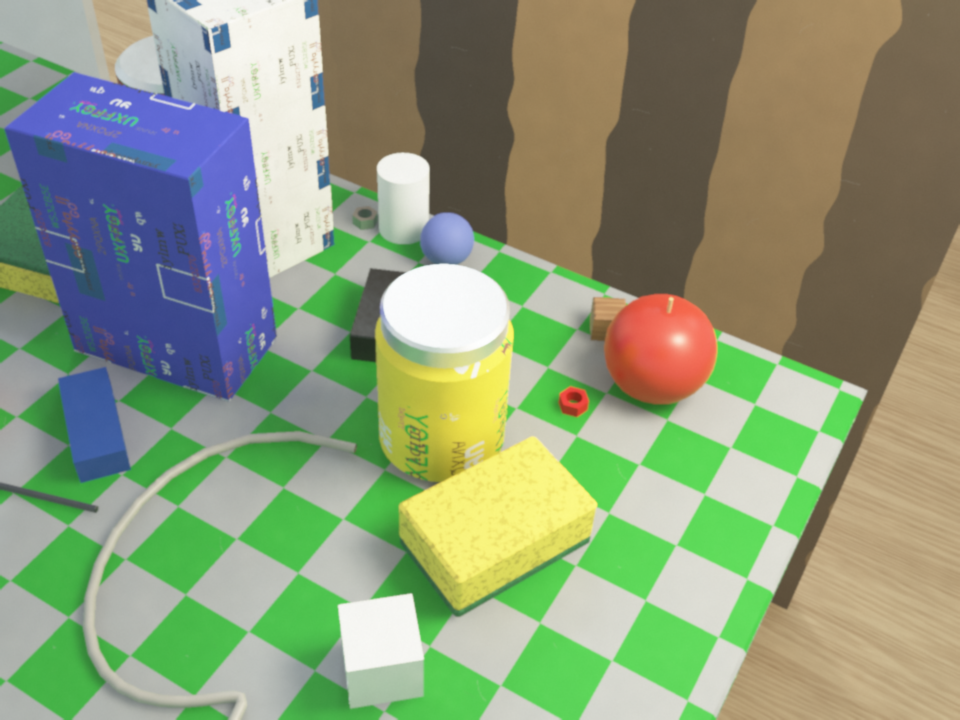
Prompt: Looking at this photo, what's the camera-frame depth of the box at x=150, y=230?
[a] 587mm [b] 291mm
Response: a

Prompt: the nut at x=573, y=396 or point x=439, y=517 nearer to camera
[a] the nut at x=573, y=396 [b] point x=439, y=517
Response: b

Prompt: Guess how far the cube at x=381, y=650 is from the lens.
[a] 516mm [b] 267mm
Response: a

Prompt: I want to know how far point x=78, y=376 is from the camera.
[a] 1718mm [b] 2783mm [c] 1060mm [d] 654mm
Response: d

